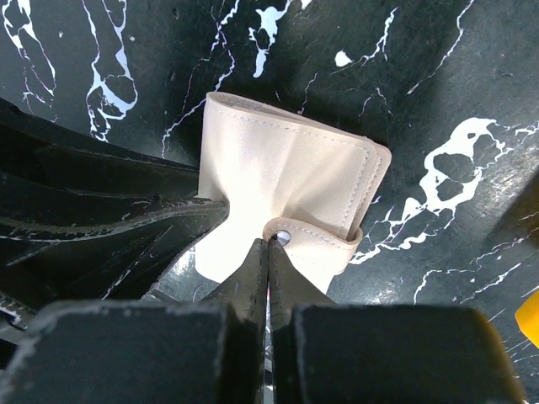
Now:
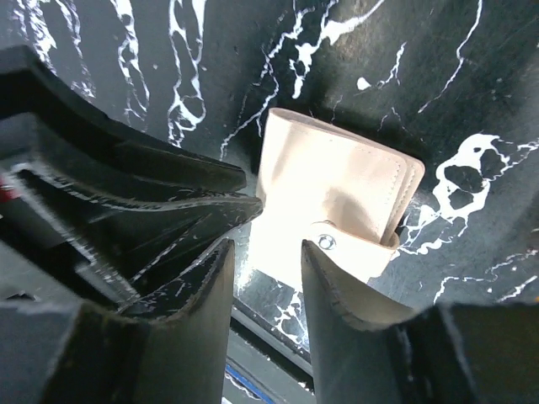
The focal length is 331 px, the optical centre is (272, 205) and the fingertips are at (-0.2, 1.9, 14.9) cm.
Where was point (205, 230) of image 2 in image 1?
[164, 246]
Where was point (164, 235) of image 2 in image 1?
[114, 260]
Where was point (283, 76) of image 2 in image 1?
[240, 48]
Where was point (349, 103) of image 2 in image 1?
[324, 83]
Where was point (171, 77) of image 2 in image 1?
[85, 49]
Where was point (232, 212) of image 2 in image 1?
[195, 222]
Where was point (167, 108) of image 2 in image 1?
[83, 92]
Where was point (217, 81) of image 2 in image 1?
[151, 55]
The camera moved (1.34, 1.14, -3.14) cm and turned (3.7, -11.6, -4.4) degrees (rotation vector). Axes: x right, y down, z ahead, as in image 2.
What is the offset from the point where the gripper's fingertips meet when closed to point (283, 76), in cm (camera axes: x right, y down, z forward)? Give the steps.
In image 1: (240, 48)
Lens distortion: small
Without the rotation = (240, 48) rotated by (-3.7, 11.6, 4.4) degrees = (318, 73)
Disparity in x = 318 − 283 = 35 px
Pixels from centre = 318 − 272 = 46 px
Depth = (focal length × move right − pixels from centre × move ahead) ÷ disparity = (331 × 1.34 − 46 × (-3.14)) ÷ 35 = (443.54 − (-144.44)) ÷ 35 = 587.98 ÷ 35 = 16.8 cm
Right of the camera = (x − centre x) × depth ÷ focal length = (283 − 272) × 16.8 ÷ 331 = 0.6 cm
Down from the camera = (y − centre y) × depth ÷ focal length = (76 − 205) × 16.8 ÷ 331 = -6.5 cm
From the fingertips = (right, down, depth) − fingertips = (0.6, -6.5, 16.8) − (-0.2, 1.9, 14.9) = (0.8, -8.4, 1.9) cm
If I closed now, would that point be between the fingertips? no
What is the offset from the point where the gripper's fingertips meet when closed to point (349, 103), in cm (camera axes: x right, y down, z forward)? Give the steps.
In image 1: (324, 83)
Lens distortion: small
Without the rotation = (324, 83) rotated by (-3.7, 11.6, 4.4) degrees = (403, 108)
Disparity in x = 403 − 349 = 54 px
Pixels from centre = 403 − 272 = 131 px
Depth = (focal length × move right − pixels from centre × move ahead) ÷ disparity = (331 × 1.34 − 131 × (-3.14)) ÷ 54 = (443.54 − (-411.34)) ÷ 54 = 854.88 ÷ 54 = 15.8 cm
Right of the camera = (x − centre x) × depth ÷ focal length = (349 − 272) × 15.8 ÷ 331 = 3.7 cm
Down from the camera = (y − centre y) × depth ÷ focal length = (103 − 205) × 15.8 ÷ 331 = -4.9 cm
From the fingertips = (right, down, depth) − fingertips = (3.7, -4.9, 15.8) − (-0.2, 1.9, 14.9) = (3.9, -6.8, 0.9) cm
If I closed now, would that point be between the fingertips? no
